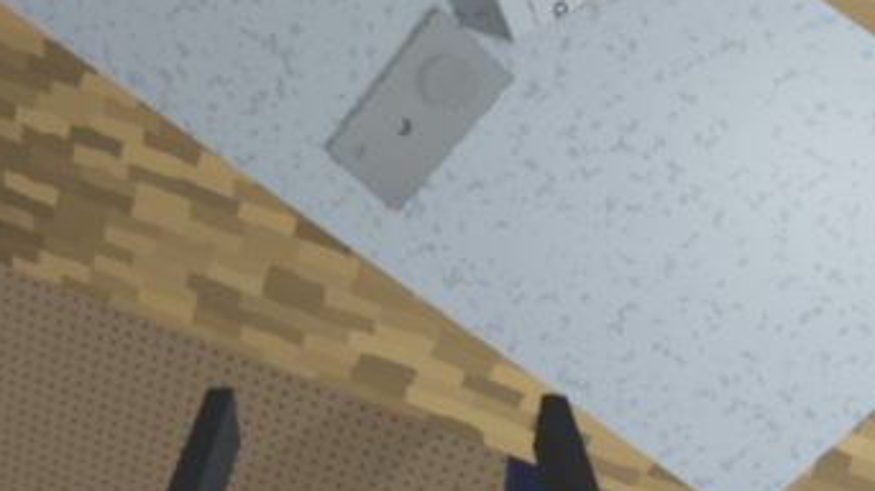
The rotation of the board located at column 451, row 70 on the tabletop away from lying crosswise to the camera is 49 degrees.
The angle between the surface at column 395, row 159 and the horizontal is 0 degrees.
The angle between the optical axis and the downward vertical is 16 degrees.
